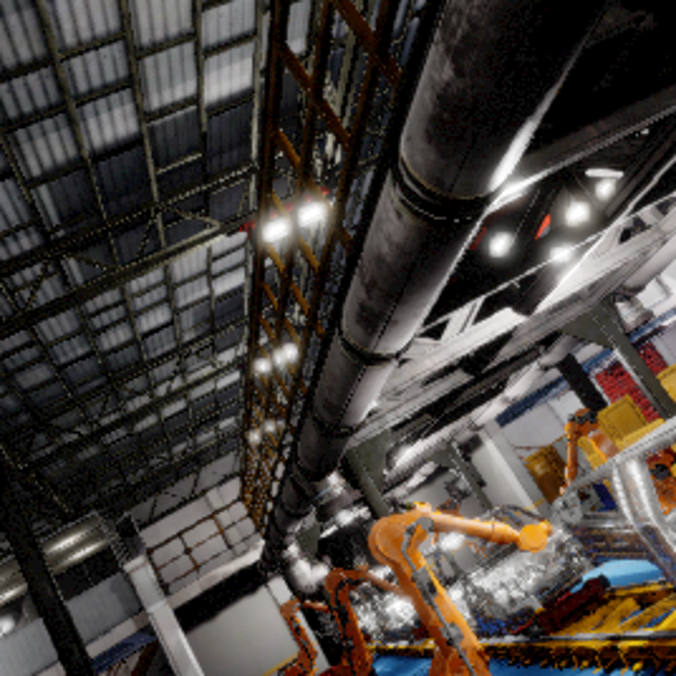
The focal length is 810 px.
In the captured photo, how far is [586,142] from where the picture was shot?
14.1 feet

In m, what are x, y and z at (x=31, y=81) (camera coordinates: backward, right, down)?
(-9.87, -3.83, -3.22)

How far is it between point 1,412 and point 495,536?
1448 cm

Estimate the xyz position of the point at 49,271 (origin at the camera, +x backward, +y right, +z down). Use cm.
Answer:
(-1415, -508, -122)

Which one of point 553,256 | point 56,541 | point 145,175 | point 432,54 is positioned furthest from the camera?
point 56,541

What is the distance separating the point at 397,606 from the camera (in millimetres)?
19326

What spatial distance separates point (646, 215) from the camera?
29.7 feet

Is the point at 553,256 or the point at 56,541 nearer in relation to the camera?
the point at 553,256

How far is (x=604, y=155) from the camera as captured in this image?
6186mm

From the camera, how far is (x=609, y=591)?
11150 millimetres

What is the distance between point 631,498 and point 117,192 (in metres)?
9.58

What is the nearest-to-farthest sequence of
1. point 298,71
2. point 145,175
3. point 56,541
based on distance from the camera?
1. point 298,71
2. point 145,175
3. point 56,541

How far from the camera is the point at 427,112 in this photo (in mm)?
3061

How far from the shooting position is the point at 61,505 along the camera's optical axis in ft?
82.2

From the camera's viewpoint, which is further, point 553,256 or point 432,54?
point 553,256

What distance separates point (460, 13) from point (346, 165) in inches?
112

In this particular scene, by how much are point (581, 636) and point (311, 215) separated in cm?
801

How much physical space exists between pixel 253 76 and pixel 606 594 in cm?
901

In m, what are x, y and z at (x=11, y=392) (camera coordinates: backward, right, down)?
(-17.70, -7.10, 1.12)

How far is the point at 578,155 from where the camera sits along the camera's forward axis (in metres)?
4.26

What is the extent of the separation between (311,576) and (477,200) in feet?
43.9

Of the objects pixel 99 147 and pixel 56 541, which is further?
pixel 56 541

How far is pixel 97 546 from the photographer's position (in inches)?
1059
